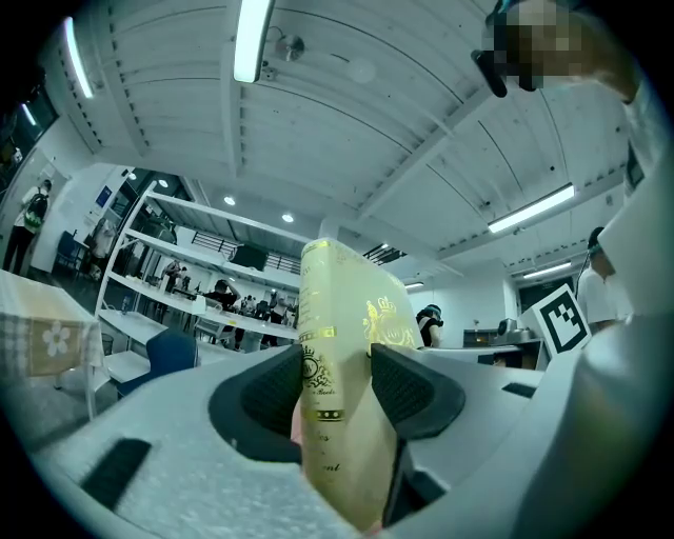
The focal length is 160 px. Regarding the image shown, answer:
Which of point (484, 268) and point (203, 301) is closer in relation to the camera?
point (203, 301)

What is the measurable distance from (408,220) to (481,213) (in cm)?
113.9

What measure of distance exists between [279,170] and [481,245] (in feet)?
11.272

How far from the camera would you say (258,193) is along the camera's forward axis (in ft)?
6.341

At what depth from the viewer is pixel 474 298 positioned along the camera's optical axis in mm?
2990

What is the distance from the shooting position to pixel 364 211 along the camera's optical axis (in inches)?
85.06

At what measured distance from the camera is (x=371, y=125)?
119.0 cm

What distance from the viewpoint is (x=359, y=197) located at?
2.153 metres

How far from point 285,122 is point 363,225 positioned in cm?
173.6

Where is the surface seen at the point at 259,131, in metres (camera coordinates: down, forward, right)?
(-1.510, 1.330, -0.852)

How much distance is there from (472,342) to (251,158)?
17.283 feet

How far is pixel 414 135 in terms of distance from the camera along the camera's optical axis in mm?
1174

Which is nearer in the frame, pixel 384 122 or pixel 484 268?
pixel 384 122

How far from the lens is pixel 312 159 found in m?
1.673

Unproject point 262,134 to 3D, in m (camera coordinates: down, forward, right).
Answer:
(-1.492, 1.370, -0.827)

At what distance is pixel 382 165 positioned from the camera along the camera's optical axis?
160.2 centimetres

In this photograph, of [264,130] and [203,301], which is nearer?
[203,301]
